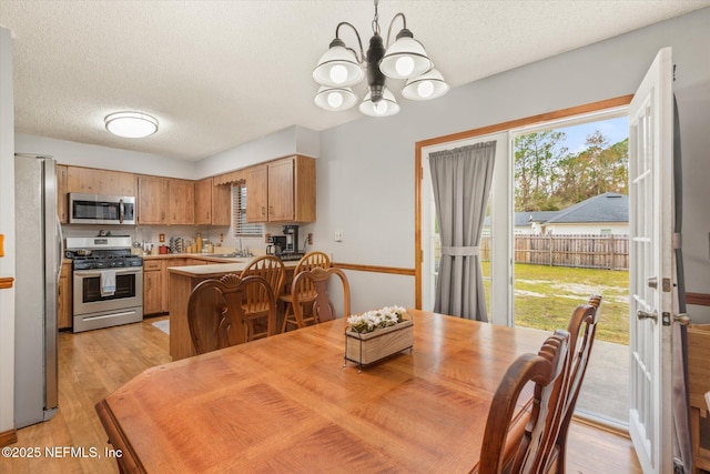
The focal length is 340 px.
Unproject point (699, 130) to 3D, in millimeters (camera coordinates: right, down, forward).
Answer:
(1840, -569, 1809)

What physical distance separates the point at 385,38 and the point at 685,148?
1802 millimetres

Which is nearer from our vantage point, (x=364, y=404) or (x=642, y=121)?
(x=364, y=404)

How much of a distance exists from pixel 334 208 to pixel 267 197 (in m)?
0.96

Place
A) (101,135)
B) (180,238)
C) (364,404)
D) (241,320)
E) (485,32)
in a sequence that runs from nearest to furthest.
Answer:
1. (364,404)
2. (241,320)
3. (485,32)
4. (101,135)
5. (180,238)

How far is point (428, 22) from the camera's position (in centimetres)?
197

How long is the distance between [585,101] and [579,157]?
10.0ft

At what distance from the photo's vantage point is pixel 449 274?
2.83m

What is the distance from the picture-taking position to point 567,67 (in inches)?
90.1

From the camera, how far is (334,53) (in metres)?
1.36

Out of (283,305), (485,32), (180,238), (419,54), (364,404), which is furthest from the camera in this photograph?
(180,238)

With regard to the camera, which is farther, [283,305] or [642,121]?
[283,305]

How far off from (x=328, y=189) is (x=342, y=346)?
2.78 meters

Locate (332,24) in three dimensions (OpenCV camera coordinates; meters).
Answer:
(-0.13, -1.24, 1.99)

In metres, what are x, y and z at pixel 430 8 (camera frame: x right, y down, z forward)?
(0.41, -1.24, 1.84)

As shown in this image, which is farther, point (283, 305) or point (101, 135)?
point (101, 135)

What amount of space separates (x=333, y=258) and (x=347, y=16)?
8.36 feet

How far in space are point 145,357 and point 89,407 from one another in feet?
3.07

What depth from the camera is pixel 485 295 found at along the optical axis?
2.70 metres

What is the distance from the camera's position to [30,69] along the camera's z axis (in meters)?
2.52

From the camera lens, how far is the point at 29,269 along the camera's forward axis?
2.25 m

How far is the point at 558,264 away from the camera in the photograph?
244 inches

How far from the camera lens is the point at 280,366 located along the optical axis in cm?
121
